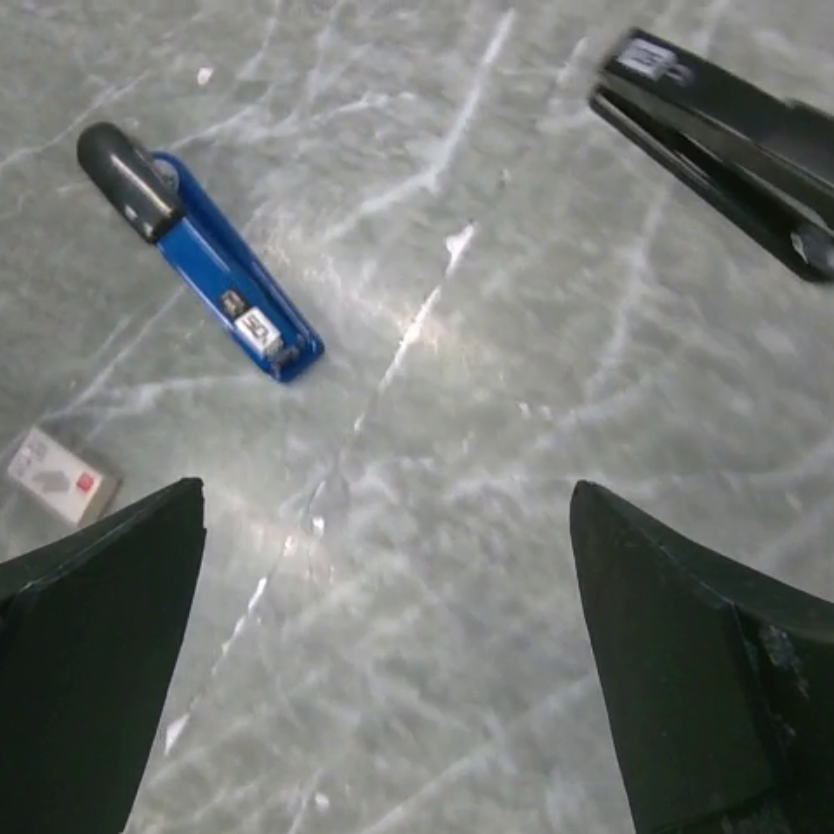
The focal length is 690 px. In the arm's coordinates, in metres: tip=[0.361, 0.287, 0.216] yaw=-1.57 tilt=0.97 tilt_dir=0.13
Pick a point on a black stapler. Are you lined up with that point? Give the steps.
Black stapler: pixel (807, 183)
Going straight down, the gripper lands at: (478, 483)
Error right in the image ≈ 0.138 m
Error up in the image ≈ 0.121 m
Image right, in the arm's axes = (cos(yaw), sin(yaw)) = (cos(-1.57), sin(-1.57)) = (0.001, -1.000)
Image up, in the arm's axes = (-sin(yaw), cos(yaw)) = (1.000, 0.001)
Move = error right · image right + error up · image up = 0.138 · (0.001, -1.000) + 0.121 · (1.000, 0.001) = (0.121, -0.138) m
New position = tip + move = (0.361, 0.287) + (0.121, -0.138) = (0.482, 0.149) m
Distance to move = √(0.121² + (-0.138)²) = 0.184 m
Lined up (within 0.02 m)? 0.184 ≥ 0.02, so no
